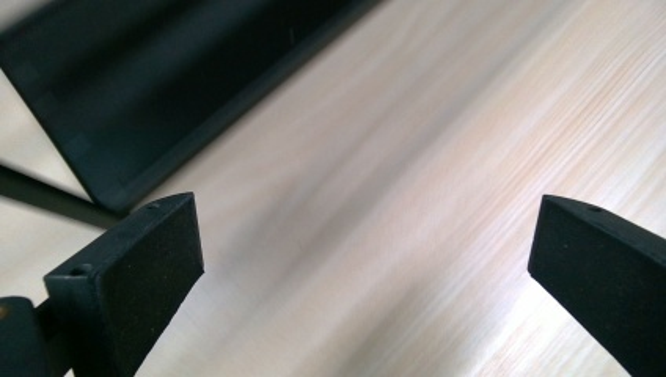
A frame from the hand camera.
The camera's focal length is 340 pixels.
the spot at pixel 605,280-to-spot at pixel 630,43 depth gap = 205 millimeters.
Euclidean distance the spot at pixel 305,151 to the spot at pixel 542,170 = 172 millimeters.
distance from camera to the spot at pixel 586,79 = 272 millimeters.
